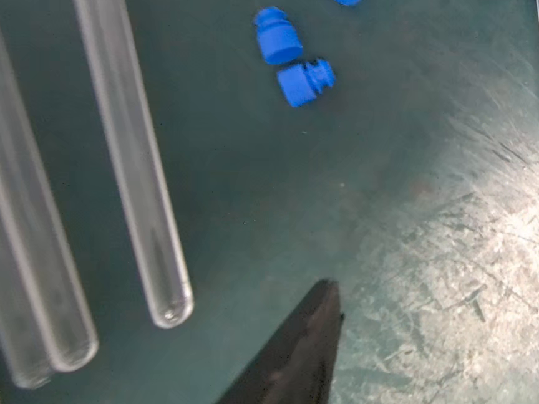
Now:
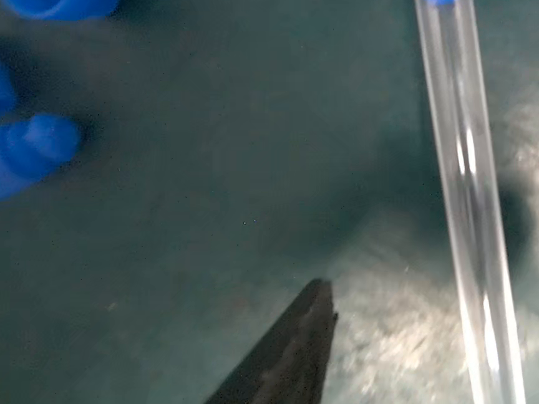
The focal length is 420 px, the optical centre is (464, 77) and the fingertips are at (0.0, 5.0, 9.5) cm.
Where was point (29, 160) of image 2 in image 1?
[317, 82]
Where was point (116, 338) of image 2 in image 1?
[342, 206]
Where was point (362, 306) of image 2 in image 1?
[495, 193]
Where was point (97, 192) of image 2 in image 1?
[341, 109]
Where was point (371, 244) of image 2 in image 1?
[502, 152]
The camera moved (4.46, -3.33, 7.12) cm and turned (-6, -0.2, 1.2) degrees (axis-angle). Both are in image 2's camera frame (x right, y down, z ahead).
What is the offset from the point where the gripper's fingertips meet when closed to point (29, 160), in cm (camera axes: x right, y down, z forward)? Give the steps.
Match in image 1: (317, 82)
Lens distortion: small
Corrected for the turn = (317, 82) rotated by (6, 0.2, -1.2) degrees = (318, 41)
Parallax in x = 318 − 29 = 289 px
Pixels from centre = 318 − 464 = -146 px
Depth = (focal length × move right − pixels from centre × move ahead) / parallax = (420 × 4.46 − (-146) × 7.12) / 289 = (1873.2 − (-1039.52)) / 289 = 2912.72 / 289 = 10.1 cm
Right of the camera = (x − centre x) × depth / focal length = (29 − 464) × 10.1 / 420 = -10.5 cm
Down from the camera = (y − centre y) × depth / focal length = (160 − 77) × 10.1 / 420 = 2.0 cm
Offset = (right, down, depth) − fingertips = (-10.5, 2.0, 10.1) − (0.0, 5.0, 9.5) = (-10.5, -3.0, 0.6) cm
Between the fingers? no
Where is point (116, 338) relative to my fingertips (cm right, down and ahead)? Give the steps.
Match in image 1: (342, 206)
Lens distortion: small
Corrected for the turn = (342, 206) rotated by (6, 0.2, -1.2) degrees = (349, 162)
Parallax in x = 349 − 116 = 233 px
Pixels from centre = 349 − 464 = -115 px
Depth = (focal length × move right − pixels from centre × move ahead) / parallax = (420 × 4.46 − (-115) × 7.12) / 233 = (1873.2 − (-818.8)) / 233 = 2692 / 233 = 11.6 cm
Right of the camera ≈ -9.7 cm
Down from the camera ≈ 6.8 cm
Offset = (right, down, depth) − fingertips = (-9.7, 6.8, 11.6) − (0.0, 5.0, 9.5) = (-9.7, 1.8, 2.1) cm
Between the fingers? no
